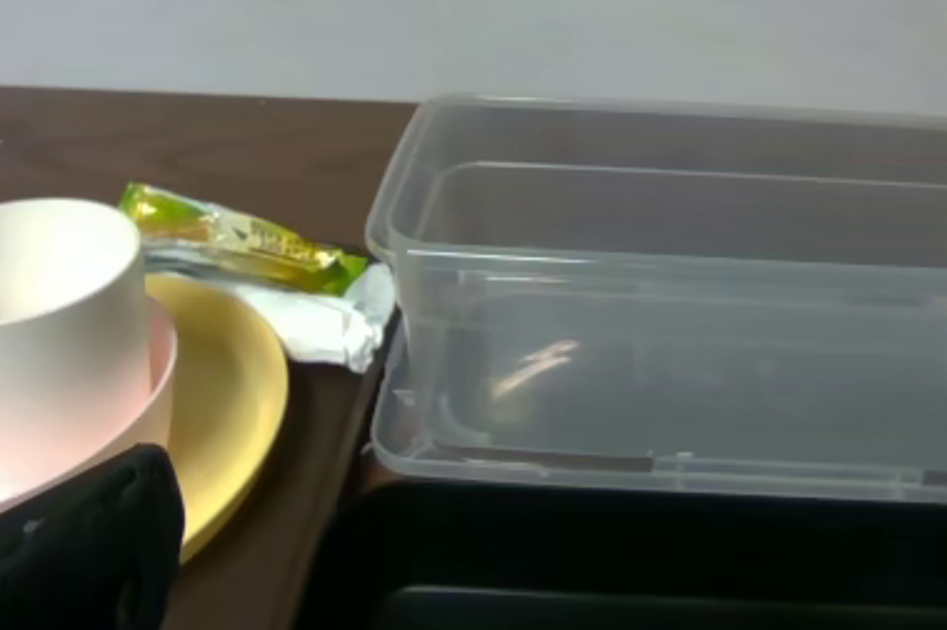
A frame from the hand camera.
Query: Suppose the image is mirrored so that its top and bottom trade places. Is the yellow plate located at (231, 413) then on the left or right side? Format: JSON
Result: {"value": "left"}
Query: If I widen the canvas only on the side where the green wrapper located at (241, 233) lies relative to the gripper, do I extend the right or left edge? Format: JSON
Result: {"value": "left"}
Query: Bucketing x into two bins where bin 0 is the right half, which does the part of the yellow plate located at (231, 413) fall in, column 1 or column 0? Format: JSON
Result: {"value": "column 1"}
Query: Which side of the green wrapper located at (241, 233) is its far side from the gripper, right or left, as the camera sees it? Format: JSON
Result: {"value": "left"}
